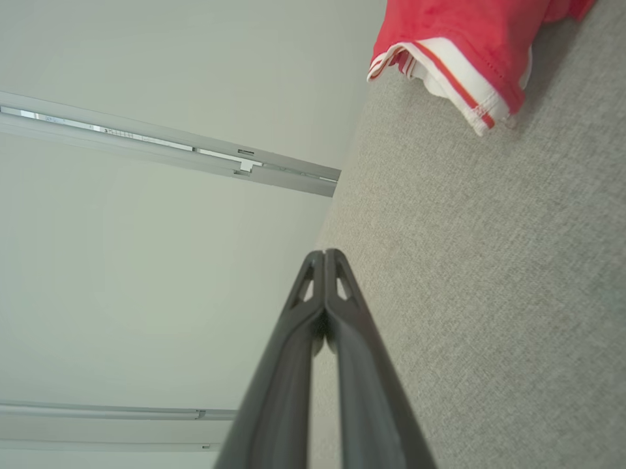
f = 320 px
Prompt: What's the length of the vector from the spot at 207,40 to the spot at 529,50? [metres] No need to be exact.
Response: My estimate is 0.56 metres.

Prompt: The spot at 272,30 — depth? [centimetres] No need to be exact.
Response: 56 centimetres, roughly.

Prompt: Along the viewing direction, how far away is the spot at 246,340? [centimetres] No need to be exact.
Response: Roughly 95 centimetres from the viewpoint.

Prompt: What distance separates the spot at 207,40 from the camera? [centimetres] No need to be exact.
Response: About 55 centimetres.

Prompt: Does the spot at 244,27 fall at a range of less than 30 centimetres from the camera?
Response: no

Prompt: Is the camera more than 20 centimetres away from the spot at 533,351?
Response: no

